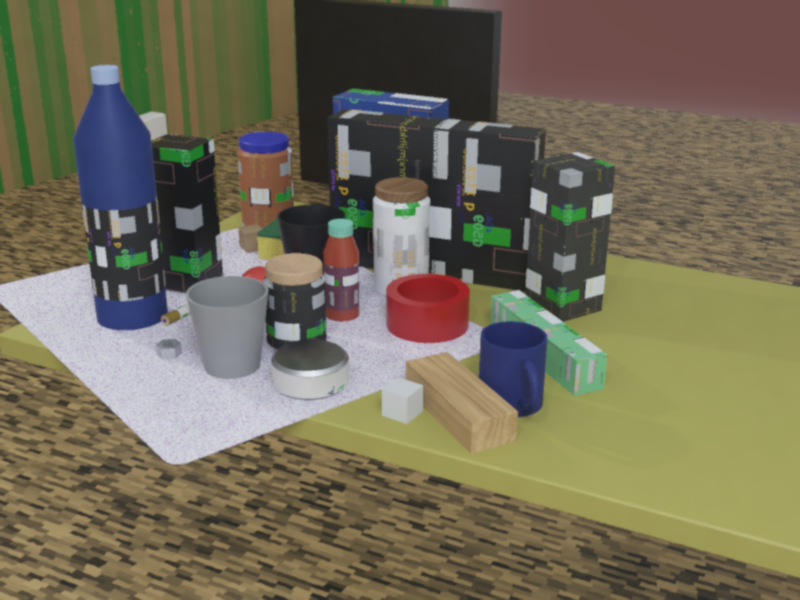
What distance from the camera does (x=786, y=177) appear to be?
4311 millimetres

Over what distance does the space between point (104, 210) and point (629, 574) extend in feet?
4.156

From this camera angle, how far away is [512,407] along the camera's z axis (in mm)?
1004

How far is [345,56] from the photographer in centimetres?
393.1

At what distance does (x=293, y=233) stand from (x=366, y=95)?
33.4 cm

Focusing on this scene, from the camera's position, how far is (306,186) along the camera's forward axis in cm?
416.8

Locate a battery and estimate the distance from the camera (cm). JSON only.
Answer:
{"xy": [175, 315], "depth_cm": 125.5}

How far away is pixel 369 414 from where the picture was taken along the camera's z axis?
41.75 inches

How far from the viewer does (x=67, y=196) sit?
158.88 inches

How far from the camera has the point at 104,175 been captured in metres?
1.160

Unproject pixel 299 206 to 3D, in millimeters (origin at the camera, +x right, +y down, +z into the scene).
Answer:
(-134, -125, 1351)

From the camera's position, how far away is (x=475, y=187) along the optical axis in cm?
132.2

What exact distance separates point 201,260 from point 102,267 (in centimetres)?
15.2

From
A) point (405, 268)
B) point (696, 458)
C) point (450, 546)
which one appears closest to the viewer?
point (696, 458)

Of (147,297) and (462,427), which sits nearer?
(462,427)

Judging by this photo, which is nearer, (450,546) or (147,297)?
(147,297)

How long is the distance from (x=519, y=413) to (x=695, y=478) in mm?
190

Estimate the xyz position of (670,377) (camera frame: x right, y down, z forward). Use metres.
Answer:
(0.304, 0.087, 1.138)
